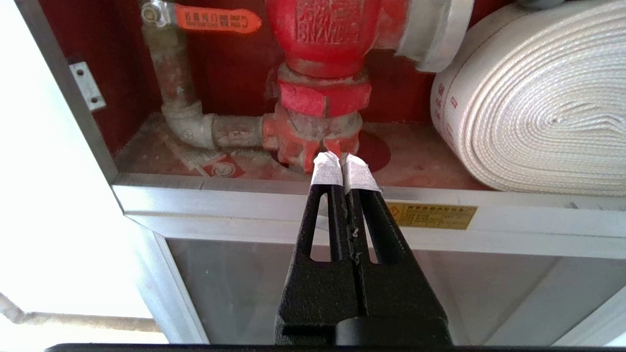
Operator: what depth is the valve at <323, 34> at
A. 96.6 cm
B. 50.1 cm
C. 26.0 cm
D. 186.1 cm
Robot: C.
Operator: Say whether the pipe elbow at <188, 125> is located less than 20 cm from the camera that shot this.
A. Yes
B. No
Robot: B.
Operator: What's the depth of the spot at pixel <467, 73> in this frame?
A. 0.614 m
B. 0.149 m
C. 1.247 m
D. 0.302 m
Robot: D.
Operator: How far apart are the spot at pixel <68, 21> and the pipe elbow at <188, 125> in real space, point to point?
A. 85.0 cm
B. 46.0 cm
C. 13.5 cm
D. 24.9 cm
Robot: C.
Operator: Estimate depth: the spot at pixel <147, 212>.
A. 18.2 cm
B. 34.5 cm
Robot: B.
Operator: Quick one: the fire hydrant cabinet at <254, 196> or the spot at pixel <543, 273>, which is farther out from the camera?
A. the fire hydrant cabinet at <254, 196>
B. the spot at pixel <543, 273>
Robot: B.
